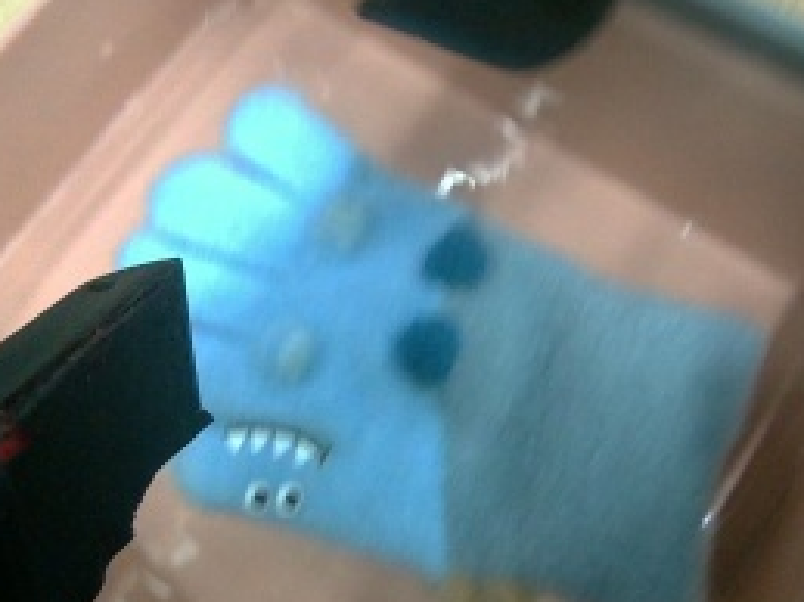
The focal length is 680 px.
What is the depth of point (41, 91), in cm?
21.8
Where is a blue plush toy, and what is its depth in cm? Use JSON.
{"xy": [380, 392], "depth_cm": 20.1}
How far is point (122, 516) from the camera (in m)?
0.07
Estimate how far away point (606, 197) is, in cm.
20.9
